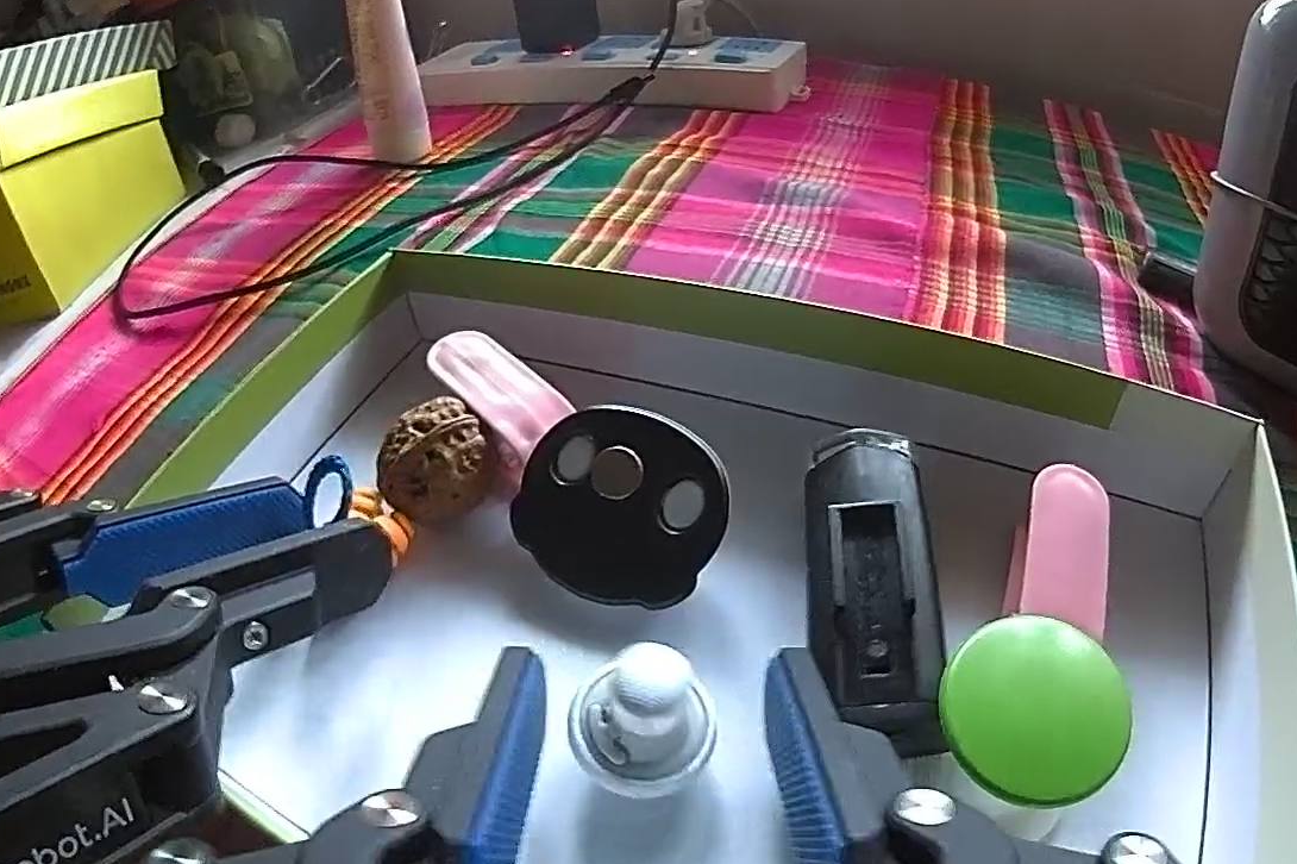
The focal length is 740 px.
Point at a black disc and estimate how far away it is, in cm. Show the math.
Location: (618, 520)
Endpoints: (532, 455), (712, 558)
Apparent size = √((712 - 532)² + (558 - 455)²) = 207 px
Real size ≈ 4.5 cm
Distance = focal length · real size / apparent size = 740 · 4.5 / 207 = 16.1 cm
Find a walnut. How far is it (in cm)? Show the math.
Location: (430, 461)
Endpoints: (407, 411), (461, 517)
Apparent size = √((461 - 407)² + (517 - 411)²) = 119 px
Real size ≈ 2.8 cm
Distance = focal length · real size / apparent size = 740 · 2.8 / 119 = 17.4 cm
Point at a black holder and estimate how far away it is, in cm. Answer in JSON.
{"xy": [868, 592], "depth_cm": 12.6}
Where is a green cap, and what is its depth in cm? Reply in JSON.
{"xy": [1034, 717], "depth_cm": 9.6}
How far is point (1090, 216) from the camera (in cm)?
26.3
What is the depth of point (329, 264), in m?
0.273
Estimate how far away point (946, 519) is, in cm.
16.0
